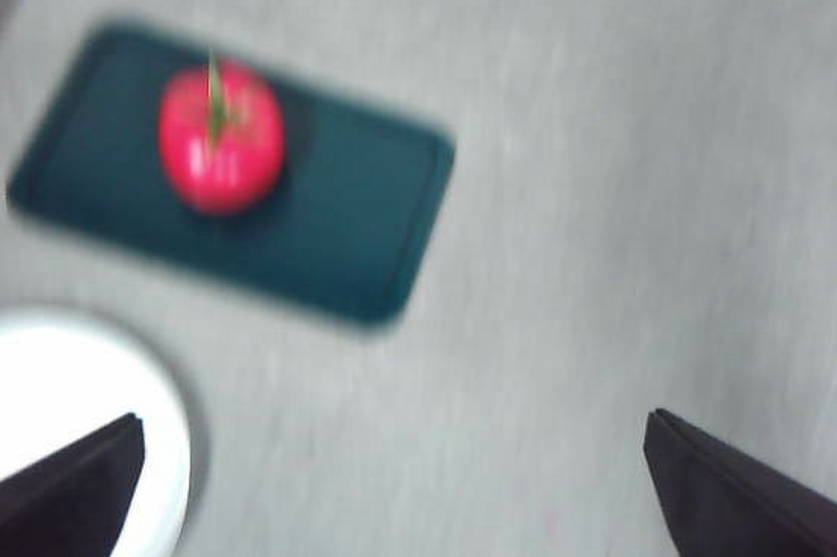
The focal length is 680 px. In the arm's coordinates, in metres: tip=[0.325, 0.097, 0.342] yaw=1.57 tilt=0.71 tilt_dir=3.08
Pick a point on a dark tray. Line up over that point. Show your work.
Dark tray: pixel (337, 237)
Where the gripper would land: (362, 485)
Offset right in the image ~ -0.021 m
Offset up in the image ~ 0.159 m
Image right, in the arm's axes = (cos(yaw), sin(yaw)) = (cos(1.57), sin(1.57)) = (0.001, 1.000)
Image up, in the arm's axes = (-sin(yaw), cos(yaw)) = (-1.000, 0.001)
Move = offset right * image right + offset up * image up = -0.021 * (0.001, 1.000) + 0.159 * (-1.000, 0.001) = (-0.159, -0.021) m
Target = tip + move = (0.325, 0.097) + (-0.159, -0.021) = (0.166, 0.076) m
Length of the move = sqrt((-0.159)**2 + (-0.021)**2) = 0.160 m
Lined up before moving (within 0.02 m)? 0.160 >= 0.02, so no
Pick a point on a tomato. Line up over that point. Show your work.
Tomato: pixel (222, 132)
Where the gripper would land: (362, 485)
Offset right in the image ~ -0.089 m
Offset up in the image ~ 0.195 m
Image right, in the arm's axes = (cos(yaw), sin(yaw)) = (cos(1.57), sin(1.57)) = (0.001, 1.000)
Image up, in the arm's axes = (-sin(yaw), cos(yaw)) = (-1.000, 0.001)
Move = offset right * image right + offset up * image up = -0.089 * (0.001, 1.000) + 0.195 * (-1.000, 0.001) = (-0.195, -0.089) m
Target = tip + move = (0.325, 0.097) + (-0.195, -0.089) = (0.130, 0.008) m
Length of the move = sqrt((-0.195)**2 + (-0.089)**2) = 0.214 m
Lined up before moving (within 0.02 m)? 0.214 >= 0.02, so no
